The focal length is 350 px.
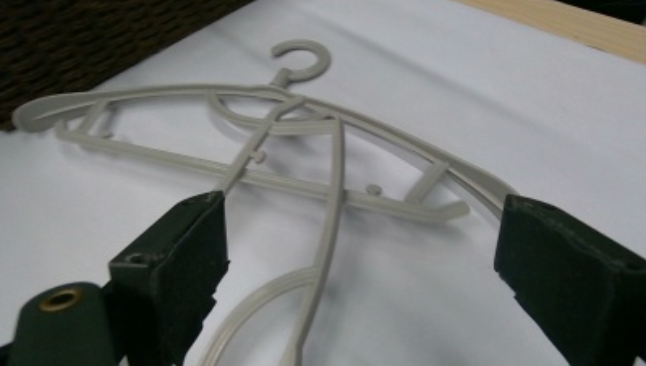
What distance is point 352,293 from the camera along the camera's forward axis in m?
0.213

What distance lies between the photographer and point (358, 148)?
0.278 meters

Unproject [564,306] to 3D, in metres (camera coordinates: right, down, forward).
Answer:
(0.052, 0.027, 0.074)

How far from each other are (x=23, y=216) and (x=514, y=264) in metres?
0.342

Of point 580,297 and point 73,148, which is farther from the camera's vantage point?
point 73,148

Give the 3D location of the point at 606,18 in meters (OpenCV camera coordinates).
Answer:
(0.299, -0.173, 0.366)

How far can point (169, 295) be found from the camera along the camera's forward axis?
0.068 meters

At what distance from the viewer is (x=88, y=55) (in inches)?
13.33

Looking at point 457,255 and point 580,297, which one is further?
point 457,255

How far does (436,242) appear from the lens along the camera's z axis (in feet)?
0.741

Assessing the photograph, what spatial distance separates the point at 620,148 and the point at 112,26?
44.5 centimetres

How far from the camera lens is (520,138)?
0.266 metres

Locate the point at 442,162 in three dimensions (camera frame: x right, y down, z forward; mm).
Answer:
(83, -14, 244)

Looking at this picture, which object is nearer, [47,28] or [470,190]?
[470,190]

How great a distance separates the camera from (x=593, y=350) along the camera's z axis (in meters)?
0.067

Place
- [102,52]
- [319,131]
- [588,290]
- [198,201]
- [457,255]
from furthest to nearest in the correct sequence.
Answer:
[102,52]
[319,131]
[457,255]
[198,201]
[588,290]

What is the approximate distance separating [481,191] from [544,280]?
157mm

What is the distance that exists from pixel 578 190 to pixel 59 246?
0.370 m

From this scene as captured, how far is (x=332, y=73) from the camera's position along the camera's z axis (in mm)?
333

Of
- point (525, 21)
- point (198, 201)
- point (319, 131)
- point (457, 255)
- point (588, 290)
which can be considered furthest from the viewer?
point (525, 21)

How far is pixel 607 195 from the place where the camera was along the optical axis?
230 millimetres

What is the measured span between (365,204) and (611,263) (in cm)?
16.0

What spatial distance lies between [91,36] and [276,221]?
262 mm
